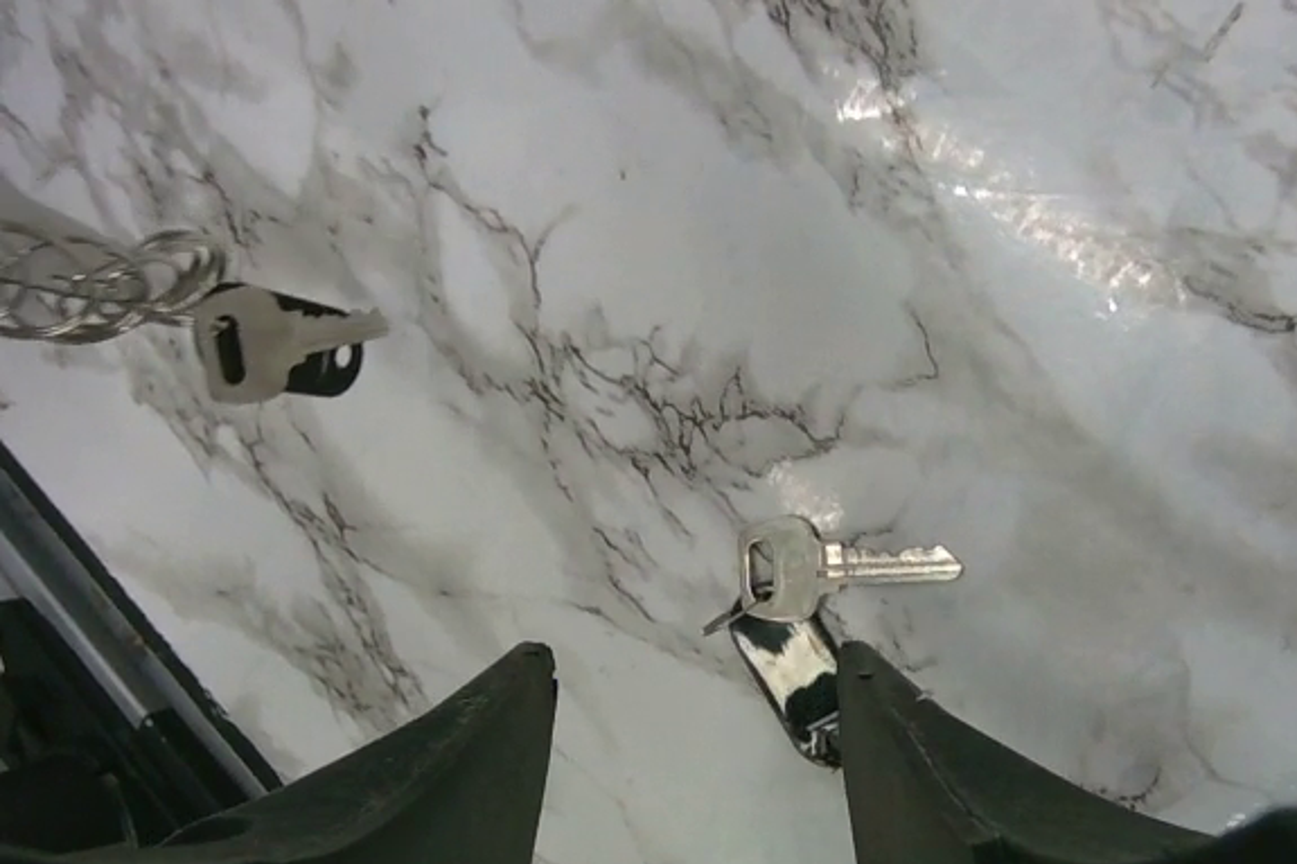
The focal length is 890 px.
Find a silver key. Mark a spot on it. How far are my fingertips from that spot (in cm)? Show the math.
Where the fingertips would meet: pixel (691, 663), depth ≈ 14.9 cm
Silver key: pixel (790, 565), depth ≈ 21.3 cm
Forward = object depth - fingertip depth = 21.3 - 14.9 = 6.4 cm
Right of the fingertips ≈ 2.1 cm
Down from the fingertips ≈ -1.5 cm
Distance = √(forward² + right² + down²) = √(6.4² + 2.1² + (-1.5)²) = 6.9 cm
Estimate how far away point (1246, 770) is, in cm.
17.8
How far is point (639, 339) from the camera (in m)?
0.223
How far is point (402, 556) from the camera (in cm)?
27.0
